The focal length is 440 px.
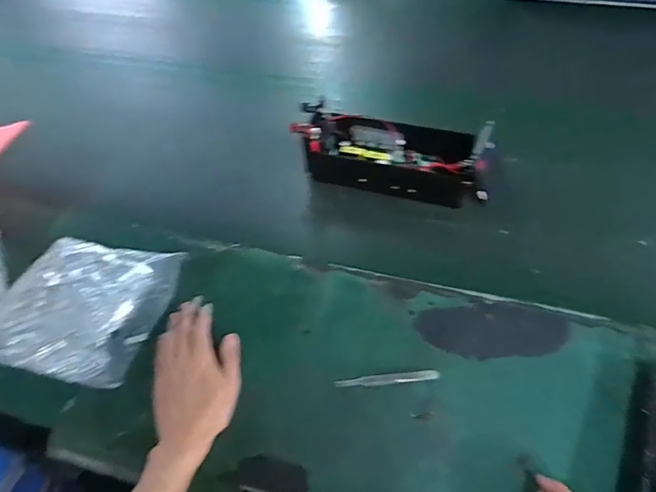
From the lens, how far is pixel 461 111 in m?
0.926

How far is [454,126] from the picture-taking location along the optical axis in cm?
95.2

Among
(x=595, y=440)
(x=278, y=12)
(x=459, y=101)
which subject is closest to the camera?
(x=595, y=440)

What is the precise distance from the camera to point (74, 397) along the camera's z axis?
1.882 ft

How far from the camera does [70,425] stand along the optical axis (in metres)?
0.564

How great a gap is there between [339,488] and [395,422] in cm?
8.8

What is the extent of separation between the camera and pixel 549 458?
1.465 feet

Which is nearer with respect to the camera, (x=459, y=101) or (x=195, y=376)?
(x=195, y=376)

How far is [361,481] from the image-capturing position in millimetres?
463

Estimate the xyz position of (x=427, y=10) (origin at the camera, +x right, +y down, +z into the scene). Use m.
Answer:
(0.259, -0.609, 1.130)

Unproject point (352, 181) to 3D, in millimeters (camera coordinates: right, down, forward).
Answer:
(40, -102, 705)

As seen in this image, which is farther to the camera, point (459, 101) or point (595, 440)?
point (459, 101)

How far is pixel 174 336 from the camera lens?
1.818 feet

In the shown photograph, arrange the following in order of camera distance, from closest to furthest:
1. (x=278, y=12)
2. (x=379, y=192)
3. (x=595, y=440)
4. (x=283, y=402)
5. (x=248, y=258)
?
(x=595, y=440) → (x=283, y=402) → (x=248, y=258) → (x=379, y=192) → (x=278, y=12)

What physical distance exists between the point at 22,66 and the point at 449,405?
7.412 feet

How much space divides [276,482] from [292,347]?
0.495 feet

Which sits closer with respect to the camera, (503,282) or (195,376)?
(195,376)

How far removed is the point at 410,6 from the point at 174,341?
102.3 centimetres

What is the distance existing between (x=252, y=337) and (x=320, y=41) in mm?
961

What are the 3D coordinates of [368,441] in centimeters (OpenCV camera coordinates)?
(4.5, 21.4, 48.4)

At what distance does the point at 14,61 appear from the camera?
1975 mm

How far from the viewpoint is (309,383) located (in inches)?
21.16

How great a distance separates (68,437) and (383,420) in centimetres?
38.1
